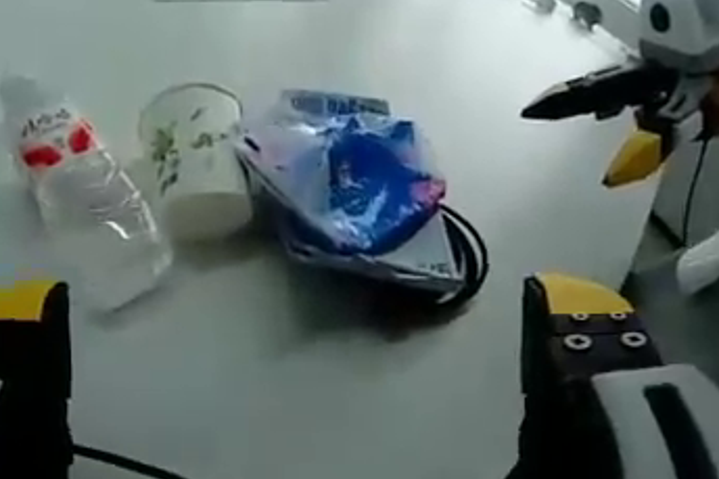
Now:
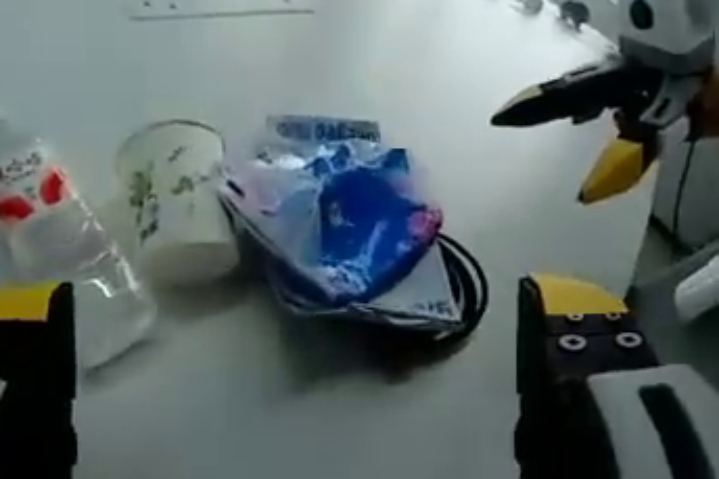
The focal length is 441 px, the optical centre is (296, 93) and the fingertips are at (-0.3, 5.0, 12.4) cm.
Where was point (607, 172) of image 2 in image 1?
[627, 160]
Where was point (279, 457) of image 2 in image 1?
[283, 403]
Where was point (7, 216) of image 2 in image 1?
[36, 163]
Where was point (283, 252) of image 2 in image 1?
[294, 203]
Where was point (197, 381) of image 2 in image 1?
[208, 329]
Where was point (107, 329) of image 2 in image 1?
[121, 278]
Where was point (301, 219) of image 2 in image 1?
[312, 172]
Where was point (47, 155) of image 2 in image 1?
[74, 112]
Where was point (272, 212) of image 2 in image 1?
[285, 167]
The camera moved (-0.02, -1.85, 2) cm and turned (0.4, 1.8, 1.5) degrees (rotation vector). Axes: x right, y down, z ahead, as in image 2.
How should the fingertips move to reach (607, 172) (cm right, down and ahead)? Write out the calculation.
In image 1: (627, 160)
Lens distortion: too large to triangulate
Depth by eye ≈ 19.7 cm
Right of the camera ≈ 17.2 cm
Down from the camera ≈ 4.4 cm
Offset = (right, down, depth) − fingertips = (17.2, 4.4, 19.7) − (-0.3, 5.0, 12.4) = (17.5, -0.6, 7.3) cm
Would the fingertips close on that exact spot? no
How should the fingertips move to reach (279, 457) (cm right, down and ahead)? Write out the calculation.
In image 1: (283, 403)
Lens distortion: too large to triangulate
Depth by eye ≈ 16.1 cm
Right of the camera ≈ -0.9 cm
Down from the camera ≈ 17.8 cm
Offset = (right, down, depth) − fingertips = (-0.9, 17.8, 16.1) − (-0.3, 5.0, 12.4) = (-0.6, 12.8, 3.7) cm
Would the fingertips close on that exact spot? no
